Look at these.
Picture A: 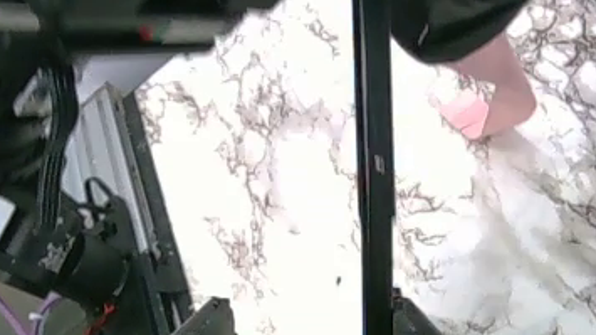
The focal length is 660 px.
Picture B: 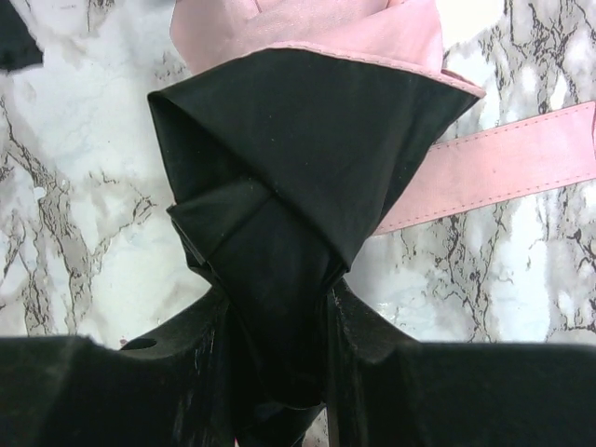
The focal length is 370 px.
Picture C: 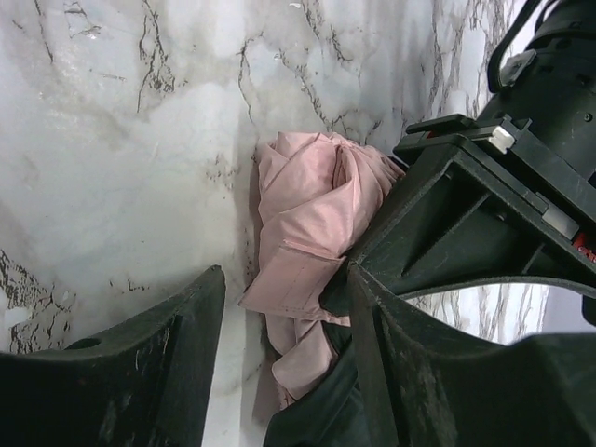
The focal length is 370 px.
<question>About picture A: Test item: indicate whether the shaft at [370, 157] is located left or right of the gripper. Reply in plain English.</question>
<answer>The shaft at [370, 157]? right.</answer>
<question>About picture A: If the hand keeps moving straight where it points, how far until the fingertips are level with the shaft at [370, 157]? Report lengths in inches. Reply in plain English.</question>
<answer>Around 0.5 in to go.</answer>
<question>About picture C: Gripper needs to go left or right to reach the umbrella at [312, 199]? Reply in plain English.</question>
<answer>It's right for the umbrella at [312, 199].</answer>
